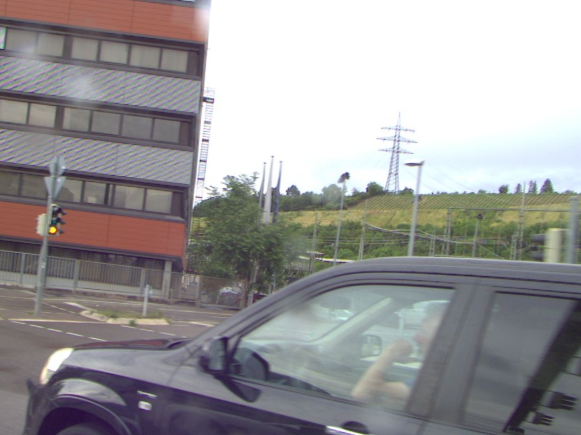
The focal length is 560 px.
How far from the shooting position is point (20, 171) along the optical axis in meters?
30.0

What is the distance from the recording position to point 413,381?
347 cm

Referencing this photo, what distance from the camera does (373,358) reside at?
3532 mm

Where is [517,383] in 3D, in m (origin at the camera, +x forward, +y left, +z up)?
(1.93, -0.73, -0.53)

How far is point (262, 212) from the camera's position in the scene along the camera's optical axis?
3054 cm

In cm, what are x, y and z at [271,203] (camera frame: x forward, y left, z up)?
(3287, 124, 77)

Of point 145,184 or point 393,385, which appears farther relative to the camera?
point 145,184

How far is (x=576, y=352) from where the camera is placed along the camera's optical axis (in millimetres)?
1975

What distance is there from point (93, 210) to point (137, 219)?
2.58 metres

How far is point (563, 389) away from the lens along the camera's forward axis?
2033 millimetres

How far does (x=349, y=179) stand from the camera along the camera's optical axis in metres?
39.1

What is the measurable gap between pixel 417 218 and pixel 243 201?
13456 mm

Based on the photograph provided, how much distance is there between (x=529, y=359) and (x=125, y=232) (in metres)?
30.3

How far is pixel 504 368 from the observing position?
197 cm

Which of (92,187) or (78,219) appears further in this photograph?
(92,187)

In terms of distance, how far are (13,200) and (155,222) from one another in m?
8.06

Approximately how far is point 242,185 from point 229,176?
0.98 meters

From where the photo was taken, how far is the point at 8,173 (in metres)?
30.2

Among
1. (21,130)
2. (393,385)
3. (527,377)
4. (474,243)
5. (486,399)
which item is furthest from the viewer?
(474,243)

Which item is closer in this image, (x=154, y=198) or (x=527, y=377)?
(x=527, y=377)

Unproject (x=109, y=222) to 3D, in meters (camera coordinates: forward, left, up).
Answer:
(30.36, 10.23, -0.21)

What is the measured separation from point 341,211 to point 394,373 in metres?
35.1

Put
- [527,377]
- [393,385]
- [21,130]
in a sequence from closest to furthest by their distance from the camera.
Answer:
[527,377] < [393,385] < [21,130]
